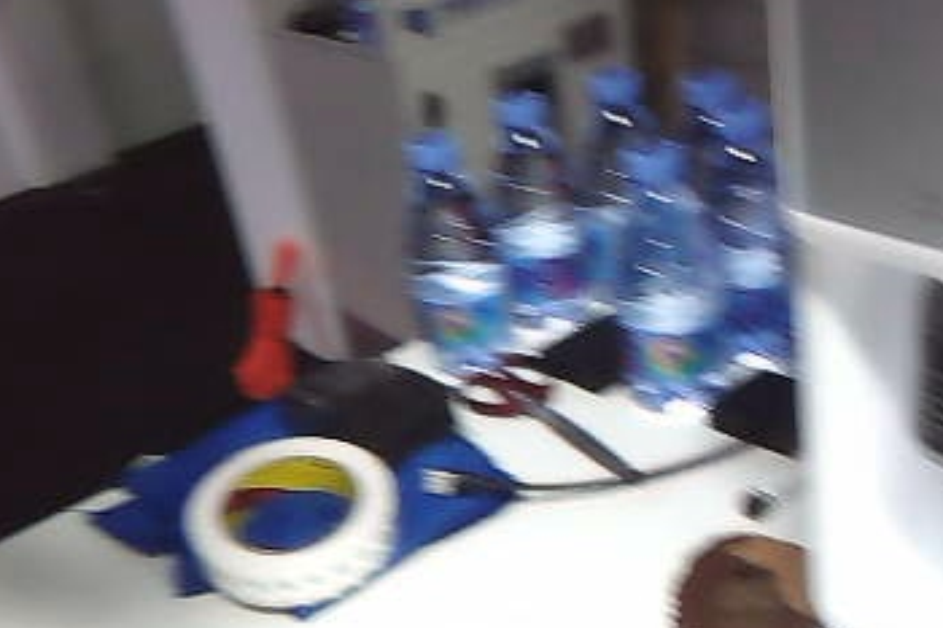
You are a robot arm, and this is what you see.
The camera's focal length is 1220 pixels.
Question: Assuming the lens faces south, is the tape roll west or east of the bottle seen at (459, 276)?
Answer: East

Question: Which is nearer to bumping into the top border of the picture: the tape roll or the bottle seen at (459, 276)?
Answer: The bottle

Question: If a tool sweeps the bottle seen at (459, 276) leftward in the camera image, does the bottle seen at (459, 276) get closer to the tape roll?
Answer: Yes

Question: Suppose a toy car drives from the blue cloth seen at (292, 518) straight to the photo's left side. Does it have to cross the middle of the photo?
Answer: No

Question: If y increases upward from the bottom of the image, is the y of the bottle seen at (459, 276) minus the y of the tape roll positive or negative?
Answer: Positive

